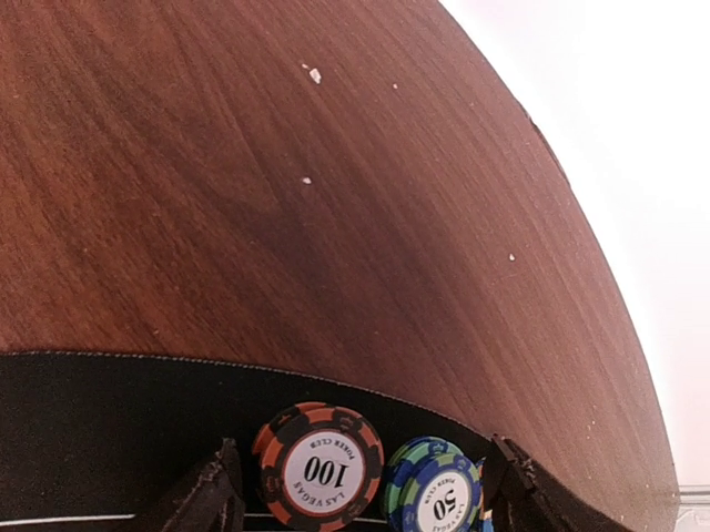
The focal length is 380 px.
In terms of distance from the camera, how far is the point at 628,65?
0.21 meters

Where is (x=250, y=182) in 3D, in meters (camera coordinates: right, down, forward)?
(-0.037, -0.028, 0.123)

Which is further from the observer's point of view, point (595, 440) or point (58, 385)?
point (595, 440)

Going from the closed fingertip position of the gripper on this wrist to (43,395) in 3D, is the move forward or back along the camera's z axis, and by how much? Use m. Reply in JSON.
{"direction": "back", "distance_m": 0.022}

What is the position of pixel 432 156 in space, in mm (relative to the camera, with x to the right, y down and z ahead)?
(36, -53, 180)

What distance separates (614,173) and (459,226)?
201 mm

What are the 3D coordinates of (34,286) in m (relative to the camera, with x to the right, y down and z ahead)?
(-0.090, 0.006, 0.077)

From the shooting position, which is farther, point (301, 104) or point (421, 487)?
point (301, 104)

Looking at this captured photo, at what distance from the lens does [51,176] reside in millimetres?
85

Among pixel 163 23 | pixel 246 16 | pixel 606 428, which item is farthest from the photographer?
pixel 606 428

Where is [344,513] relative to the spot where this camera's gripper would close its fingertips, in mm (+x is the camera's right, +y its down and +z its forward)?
(-6, 21, 5)

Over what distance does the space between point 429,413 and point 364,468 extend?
42 millimetres

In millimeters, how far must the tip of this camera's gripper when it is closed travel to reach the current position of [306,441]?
18

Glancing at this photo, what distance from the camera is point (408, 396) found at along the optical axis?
0.446 feet

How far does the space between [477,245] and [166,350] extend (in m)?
0.15

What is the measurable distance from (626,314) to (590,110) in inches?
7.48

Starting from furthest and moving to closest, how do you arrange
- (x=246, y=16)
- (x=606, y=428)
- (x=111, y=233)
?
(x=606, y=428)
(x=246, y=16)
(x=111, y=233)

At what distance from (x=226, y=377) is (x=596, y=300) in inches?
10.66

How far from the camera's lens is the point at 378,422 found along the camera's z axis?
12.4 cm

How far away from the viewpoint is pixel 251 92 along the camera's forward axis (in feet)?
0.43

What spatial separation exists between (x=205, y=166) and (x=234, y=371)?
6.6cm

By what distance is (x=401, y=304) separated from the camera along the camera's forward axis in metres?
0.14

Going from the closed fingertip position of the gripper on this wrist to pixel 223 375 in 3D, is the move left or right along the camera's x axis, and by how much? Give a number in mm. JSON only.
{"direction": "left", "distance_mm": 41}

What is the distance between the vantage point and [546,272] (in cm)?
21.6

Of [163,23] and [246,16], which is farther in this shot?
[246,16]

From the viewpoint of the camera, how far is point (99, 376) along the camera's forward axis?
0.08 metres

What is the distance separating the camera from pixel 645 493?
0.879ft
